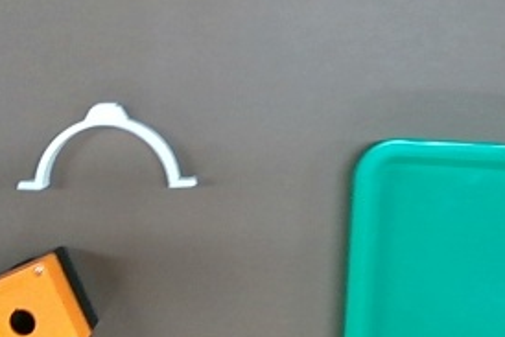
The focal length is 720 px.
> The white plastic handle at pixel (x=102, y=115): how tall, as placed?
1.8 centimetres.
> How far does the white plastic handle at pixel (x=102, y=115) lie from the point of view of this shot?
60.9 centimetres.
